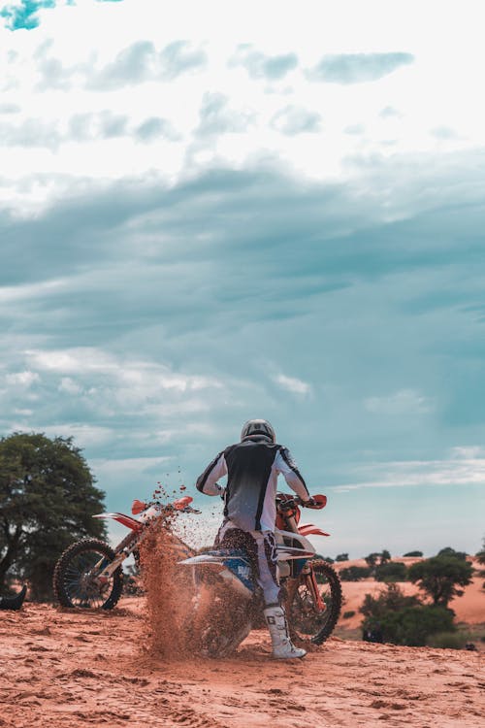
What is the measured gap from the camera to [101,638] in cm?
950

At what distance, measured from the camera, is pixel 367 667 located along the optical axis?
905 cm

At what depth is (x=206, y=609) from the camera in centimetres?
884

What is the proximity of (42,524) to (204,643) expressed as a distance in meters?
28.2

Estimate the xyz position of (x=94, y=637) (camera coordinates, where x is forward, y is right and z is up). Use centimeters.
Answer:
(949, -165, -304)

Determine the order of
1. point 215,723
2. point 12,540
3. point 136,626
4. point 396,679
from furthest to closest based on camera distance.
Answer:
1. point 12,540
2. point 136,626
3. point 396,679
4. point 215,723

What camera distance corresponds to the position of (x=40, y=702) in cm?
639

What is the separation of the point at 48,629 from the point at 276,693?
3.22m

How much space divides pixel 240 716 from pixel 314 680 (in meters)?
1.79

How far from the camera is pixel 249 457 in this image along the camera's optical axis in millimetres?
9117

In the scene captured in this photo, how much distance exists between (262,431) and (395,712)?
344 centimetres

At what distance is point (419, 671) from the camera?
904cm

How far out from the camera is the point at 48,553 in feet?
114

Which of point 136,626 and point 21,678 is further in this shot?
point 136,626

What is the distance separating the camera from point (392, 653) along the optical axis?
10391 mm

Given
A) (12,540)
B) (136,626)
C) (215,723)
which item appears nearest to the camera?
(215,723)

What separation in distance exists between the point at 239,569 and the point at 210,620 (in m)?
0.62

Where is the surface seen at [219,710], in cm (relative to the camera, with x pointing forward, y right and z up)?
(650, -17, -264)

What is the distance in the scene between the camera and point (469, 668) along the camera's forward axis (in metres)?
9.44

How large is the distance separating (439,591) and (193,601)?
63.1 m

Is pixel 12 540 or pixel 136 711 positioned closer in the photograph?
pixel 136 711

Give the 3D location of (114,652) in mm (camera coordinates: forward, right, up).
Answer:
(8656, -1294, -2928)

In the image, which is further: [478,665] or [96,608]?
[96,608]
